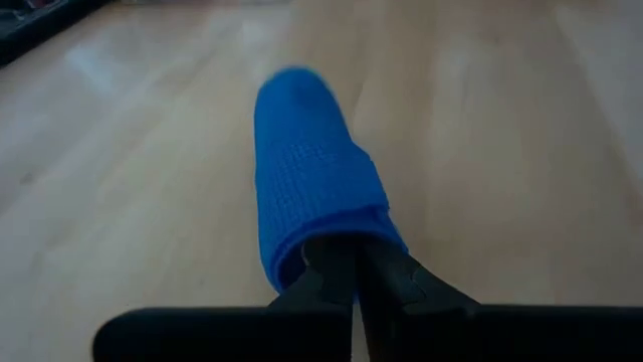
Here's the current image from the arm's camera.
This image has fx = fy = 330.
> What's the 3D distance point (134, 164) to point (400, 219)? Use millimeters.
Roughly 152 mm in a straight line.
> Q: distance between point (228, 128) and point (442, 288)? Use millimeters.
The distance is about 166 mm.
> For this image, determine the depth of point (595, 205). Use millimeters.
The camera is 134 mm from point (595, 205).
> Give me the range from the camera to point (228, 128). Use millimeters.
198 mm or so.
> Given point (351, 185) and point (442, 288), return the one farther from the camera.
Point (351, 185) is further.
> Which has the lower depth value, point (134, 164) or point (400, 219)?
Point (400, 219) is closer.
> the depth at point (167, 85)? Use millimeters.
Looks like 241 mm.
